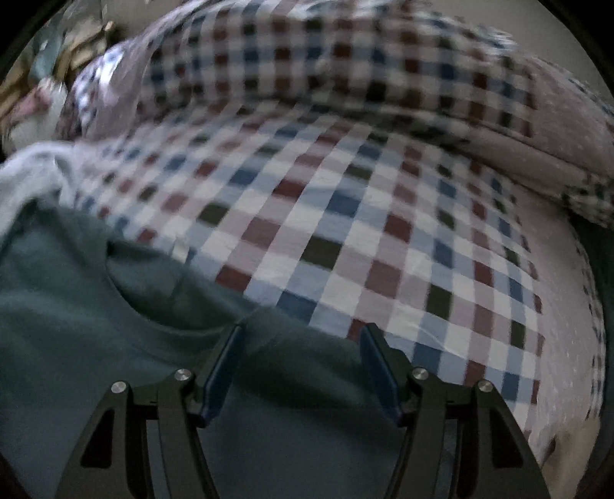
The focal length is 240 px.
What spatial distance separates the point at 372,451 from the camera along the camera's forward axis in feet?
0.373

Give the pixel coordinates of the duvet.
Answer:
[326,53]

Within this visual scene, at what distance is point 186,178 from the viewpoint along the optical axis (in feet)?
0.700

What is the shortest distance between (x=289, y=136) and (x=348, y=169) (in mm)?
85

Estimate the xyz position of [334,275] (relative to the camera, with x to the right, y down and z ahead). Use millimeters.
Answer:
(22, 6, 165)

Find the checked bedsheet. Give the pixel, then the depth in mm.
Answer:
[365, 230], 184 mm

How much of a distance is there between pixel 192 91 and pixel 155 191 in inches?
9.12

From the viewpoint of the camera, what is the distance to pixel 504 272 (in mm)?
179

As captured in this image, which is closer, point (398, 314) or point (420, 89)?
point (398, 314)

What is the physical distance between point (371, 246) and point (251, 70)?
1.021ft

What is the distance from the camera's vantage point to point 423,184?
22.1cm

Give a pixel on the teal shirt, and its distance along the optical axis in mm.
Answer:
(114, 326), 136 mm

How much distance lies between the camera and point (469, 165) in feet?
0.836

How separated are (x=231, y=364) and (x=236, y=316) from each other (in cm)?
4.8

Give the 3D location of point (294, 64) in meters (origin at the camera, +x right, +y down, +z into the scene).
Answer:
(-0.013, -0.275, 0.232)

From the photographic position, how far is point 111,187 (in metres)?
0.214

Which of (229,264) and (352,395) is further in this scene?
(229,264)

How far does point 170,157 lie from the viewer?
23.4 centimetres

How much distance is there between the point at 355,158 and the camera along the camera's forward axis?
0.743 ft

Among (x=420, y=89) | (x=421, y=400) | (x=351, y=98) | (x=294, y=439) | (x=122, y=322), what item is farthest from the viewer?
(x=351, y=98)
